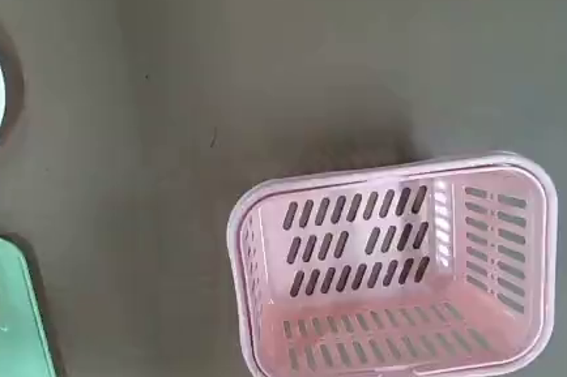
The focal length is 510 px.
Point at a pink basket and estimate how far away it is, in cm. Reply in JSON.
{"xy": [391, 277], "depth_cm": 58.9}
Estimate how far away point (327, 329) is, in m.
0.56
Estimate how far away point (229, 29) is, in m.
0.53
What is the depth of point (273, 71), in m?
0.54
